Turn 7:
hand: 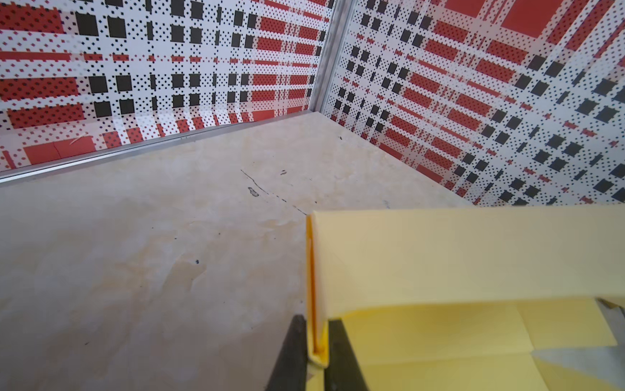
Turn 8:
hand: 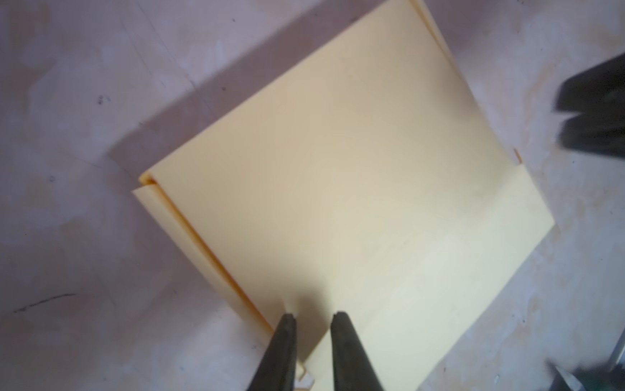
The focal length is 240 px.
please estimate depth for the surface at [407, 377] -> Somewhere near 11.4 cm.
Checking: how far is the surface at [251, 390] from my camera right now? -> 6.1 cm.
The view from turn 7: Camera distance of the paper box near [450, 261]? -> That's 7.6 cm.
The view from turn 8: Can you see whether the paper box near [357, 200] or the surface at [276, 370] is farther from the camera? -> The paper box near [357, 200].
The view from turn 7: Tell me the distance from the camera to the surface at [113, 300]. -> About 20.9 cm from the camera.
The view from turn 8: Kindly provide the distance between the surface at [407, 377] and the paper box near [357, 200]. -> About 8.1 cm.
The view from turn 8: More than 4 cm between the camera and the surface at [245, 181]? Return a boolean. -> True
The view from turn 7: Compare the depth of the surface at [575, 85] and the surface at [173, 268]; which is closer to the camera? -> Going with the surface at [173, 268].
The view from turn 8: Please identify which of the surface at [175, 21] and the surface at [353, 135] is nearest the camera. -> The surface at [353, 135].
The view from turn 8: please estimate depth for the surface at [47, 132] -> It's roughly 11.5 cm from the lens.
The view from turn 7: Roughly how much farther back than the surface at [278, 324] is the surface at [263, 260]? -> 4.6 cm more distance.
